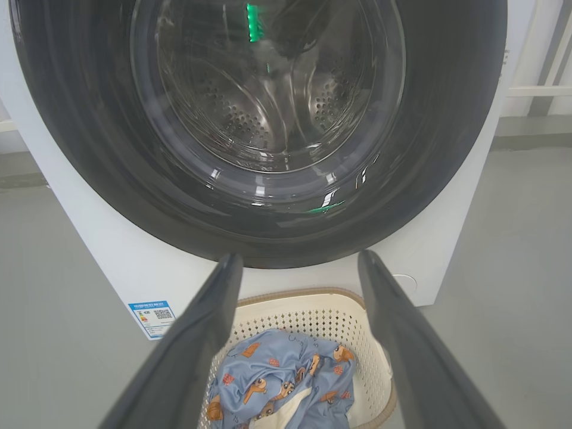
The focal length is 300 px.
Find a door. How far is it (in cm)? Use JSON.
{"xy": [76, 149], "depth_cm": 32.0}
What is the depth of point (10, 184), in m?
0.942
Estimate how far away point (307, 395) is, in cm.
41.1
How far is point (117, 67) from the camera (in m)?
0.300
